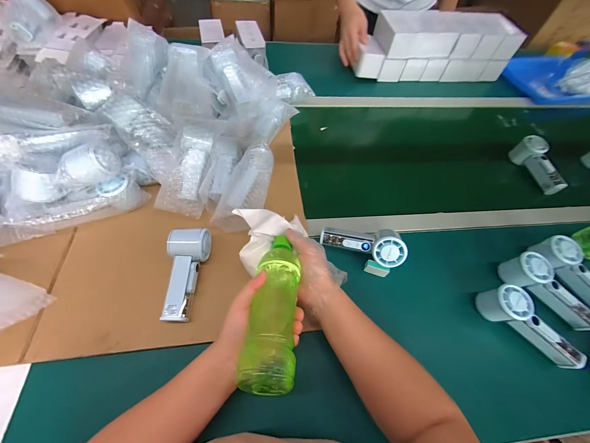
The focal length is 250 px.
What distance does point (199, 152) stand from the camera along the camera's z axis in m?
0.474

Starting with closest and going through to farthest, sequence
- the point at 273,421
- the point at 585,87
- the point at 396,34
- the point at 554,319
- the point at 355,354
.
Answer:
1. the point at 355,354
2. the point at 273,421
3. the point at 554,319
4. the point at 396,34
5. the point at 585,87

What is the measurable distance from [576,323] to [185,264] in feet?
2.227

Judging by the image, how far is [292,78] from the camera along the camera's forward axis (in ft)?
2.256

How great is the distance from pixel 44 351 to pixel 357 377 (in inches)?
18.05

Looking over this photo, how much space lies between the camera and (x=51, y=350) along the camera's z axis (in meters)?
0.382

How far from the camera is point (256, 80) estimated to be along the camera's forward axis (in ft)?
1.924

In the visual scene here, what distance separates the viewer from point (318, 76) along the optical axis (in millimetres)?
962

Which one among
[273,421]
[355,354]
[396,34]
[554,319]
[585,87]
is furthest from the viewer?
[585,87]

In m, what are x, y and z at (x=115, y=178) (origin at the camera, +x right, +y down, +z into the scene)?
(-0.329, -0.079, 0.467)

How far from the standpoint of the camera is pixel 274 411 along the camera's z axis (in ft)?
1.347

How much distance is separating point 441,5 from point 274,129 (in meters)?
0.988

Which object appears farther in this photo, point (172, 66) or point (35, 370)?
point (172, 66)

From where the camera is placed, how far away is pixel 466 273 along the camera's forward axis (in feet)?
1.780

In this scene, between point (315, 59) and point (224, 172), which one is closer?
point (224, 172)

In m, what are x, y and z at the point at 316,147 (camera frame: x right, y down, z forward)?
(0.122, -0.411, 1.412)

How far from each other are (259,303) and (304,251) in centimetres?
9.8

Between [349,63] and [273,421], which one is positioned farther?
[349,63]

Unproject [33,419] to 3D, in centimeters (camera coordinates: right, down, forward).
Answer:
(-36.6, 27.7, 35.5)

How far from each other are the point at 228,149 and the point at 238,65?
0.209 meters

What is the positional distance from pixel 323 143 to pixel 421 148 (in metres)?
0.508

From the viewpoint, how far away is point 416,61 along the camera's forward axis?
0.794 meters

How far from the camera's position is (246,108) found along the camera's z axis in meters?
0.608
